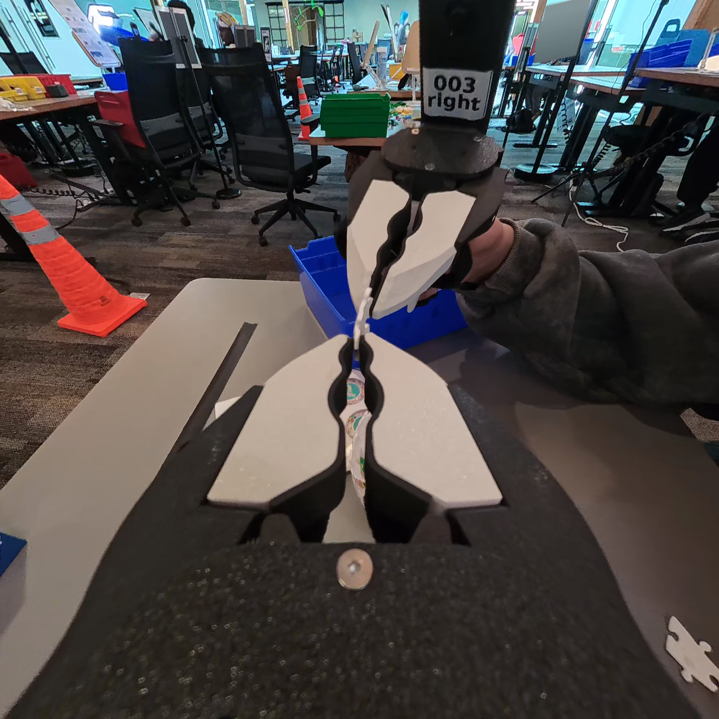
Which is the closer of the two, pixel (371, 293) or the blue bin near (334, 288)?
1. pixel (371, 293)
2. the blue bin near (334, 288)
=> 1.
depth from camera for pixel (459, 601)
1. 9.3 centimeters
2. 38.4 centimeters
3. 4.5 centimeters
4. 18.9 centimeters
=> 3.
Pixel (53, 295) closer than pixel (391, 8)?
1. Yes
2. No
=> 1.
